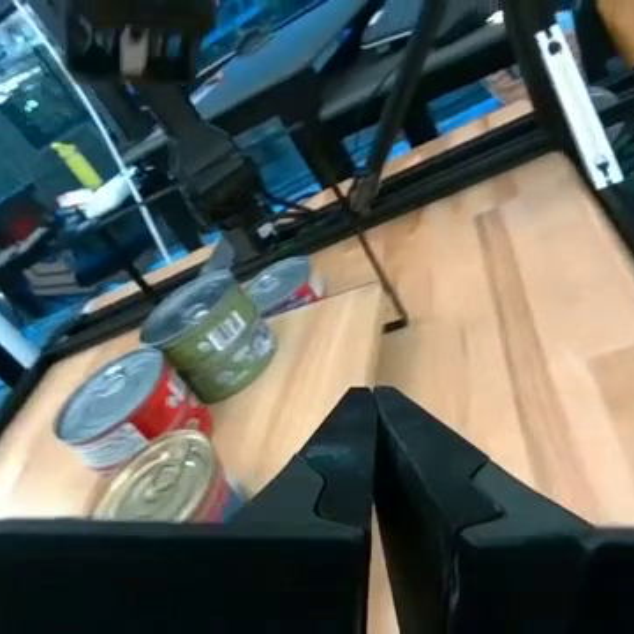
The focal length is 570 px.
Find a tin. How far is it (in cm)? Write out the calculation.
Pixel: (134, 404)
Edge pixels: (57, 432), (185, 387)
Span in pixels = sqrt((185 - 57)**2 + (432 - 387)**2) = 136 px
Physical span ~ 8.4 cm
Distance = focal length * physical span / span in pixels = 570 * 8.4 / 136 = 35.2 cm
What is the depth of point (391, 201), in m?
0.63
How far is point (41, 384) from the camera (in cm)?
78.5
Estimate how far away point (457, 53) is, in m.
0.76
